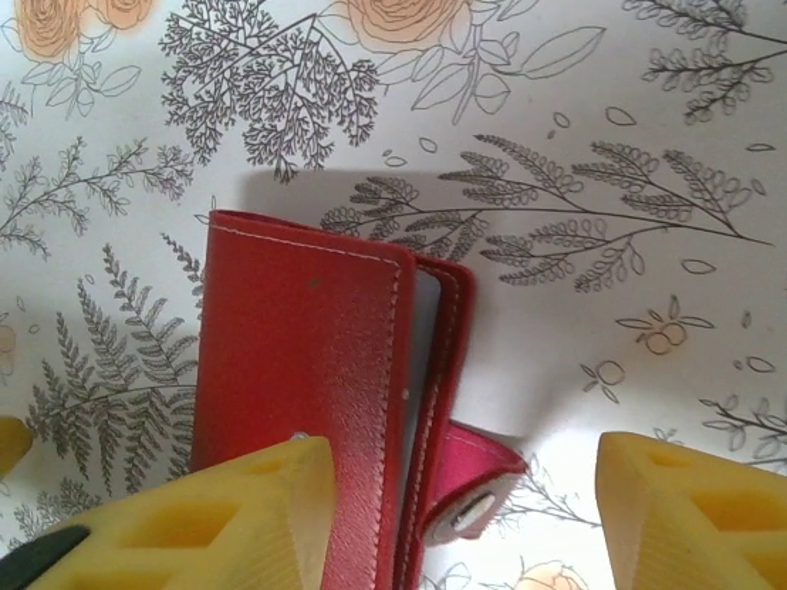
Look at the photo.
### Sideways distance, fingertips to the red stitched folding wallet at (335, 334)?
A. 3 cm to the right
B. 3 cm to the left
B

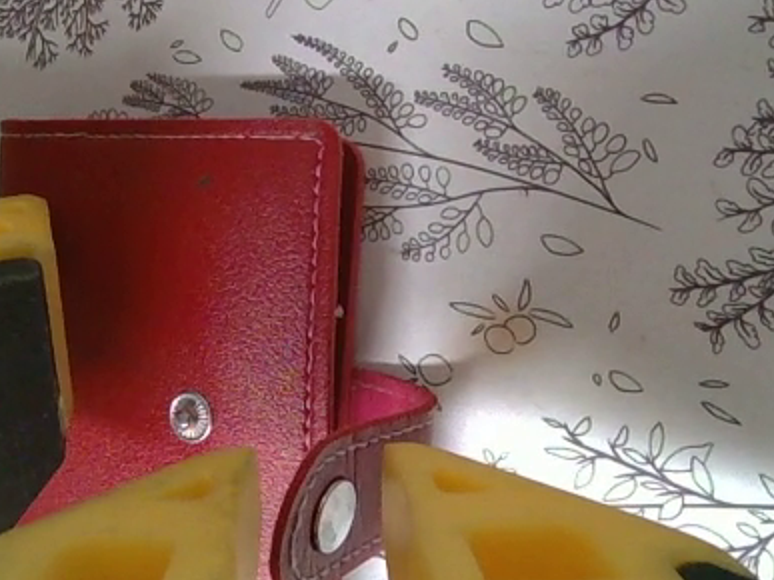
### Sideways distance, fingertips to the red card holder at (207, 235) (centimetres)? No need to be exact.
2 cm to the left.

